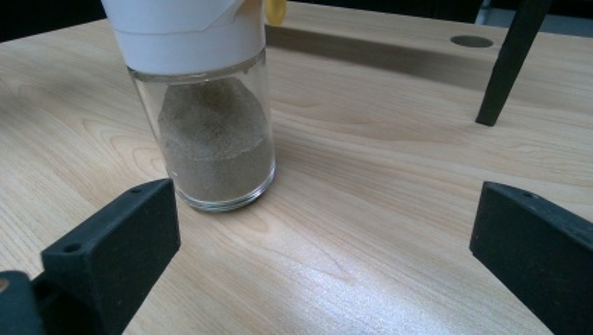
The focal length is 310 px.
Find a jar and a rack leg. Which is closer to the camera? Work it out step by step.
Jar: pixel (210, 119), depth ≈ 12.8 cm
Rack leg: pixel (506, 63), depth ≈ 19.8 cm
Comparison: 12.8 < 19.8
Closer to the camera: jar
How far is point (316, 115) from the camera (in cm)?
24.4
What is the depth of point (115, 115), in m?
0.25
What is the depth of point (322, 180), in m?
0.18
